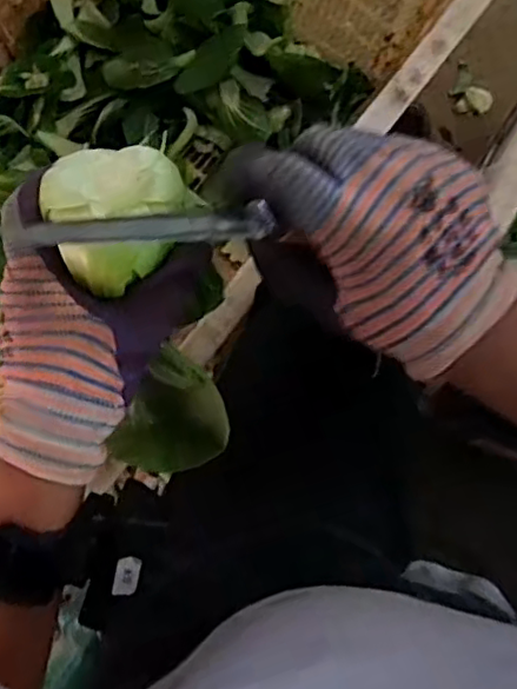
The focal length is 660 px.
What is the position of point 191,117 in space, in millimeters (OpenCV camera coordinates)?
(-86, -286, 788)

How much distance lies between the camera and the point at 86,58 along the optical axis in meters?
0.784

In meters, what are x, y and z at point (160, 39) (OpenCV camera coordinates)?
(-0.125, -0.391, 0.786)

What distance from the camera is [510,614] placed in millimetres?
495

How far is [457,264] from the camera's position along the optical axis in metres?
0.281

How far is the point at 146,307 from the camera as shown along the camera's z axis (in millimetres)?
297

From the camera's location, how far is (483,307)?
0.291 meters

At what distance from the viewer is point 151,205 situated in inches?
10.99

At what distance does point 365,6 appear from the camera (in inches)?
29.68

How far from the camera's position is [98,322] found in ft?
0.964

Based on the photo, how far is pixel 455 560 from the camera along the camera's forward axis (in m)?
0.628
